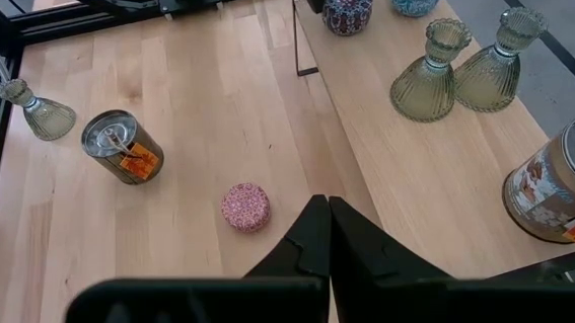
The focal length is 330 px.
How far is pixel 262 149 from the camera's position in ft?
1.689

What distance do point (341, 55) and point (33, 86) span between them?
1.909 feet

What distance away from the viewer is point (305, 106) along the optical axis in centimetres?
54.6

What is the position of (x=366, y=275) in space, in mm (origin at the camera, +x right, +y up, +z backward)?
(15, -22, -64)

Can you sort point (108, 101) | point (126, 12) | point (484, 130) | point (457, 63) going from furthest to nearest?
point (126, 12) > point (108, 101) > point (457, 63) > point (484, 130)

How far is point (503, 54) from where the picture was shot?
1.009 ft

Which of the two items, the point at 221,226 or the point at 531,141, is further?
the point at 221,226

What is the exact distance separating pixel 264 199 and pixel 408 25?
0.293 m

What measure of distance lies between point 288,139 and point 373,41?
0.639 ft

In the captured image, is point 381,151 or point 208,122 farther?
point 208,122

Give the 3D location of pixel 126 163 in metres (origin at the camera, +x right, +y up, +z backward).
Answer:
(-0.214, -0.003, -0.441)

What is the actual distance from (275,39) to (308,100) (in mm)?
160

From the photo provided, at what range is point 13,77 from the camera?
63.5 centimetres

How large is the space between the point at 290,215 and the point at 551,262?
291mm

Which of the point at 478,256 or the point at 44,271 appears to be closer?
the point at 478,256

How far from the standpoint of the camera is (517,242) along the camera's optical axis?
27.9cm

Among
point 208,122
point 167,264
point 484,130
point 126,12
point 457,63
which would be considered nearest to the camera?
point 484,130

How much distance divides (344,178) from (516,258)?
24.3 cm

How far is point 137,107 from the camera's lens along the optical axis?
57.4cm

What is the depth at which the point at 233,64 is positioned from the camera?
0.603 meters

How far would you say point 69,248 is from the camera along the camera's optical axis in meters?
0.466

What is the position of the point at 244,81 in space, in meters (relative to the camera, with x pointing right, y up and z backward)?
(-0.075, 0.142, -0.581)

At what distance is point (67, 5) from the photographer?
0.685m
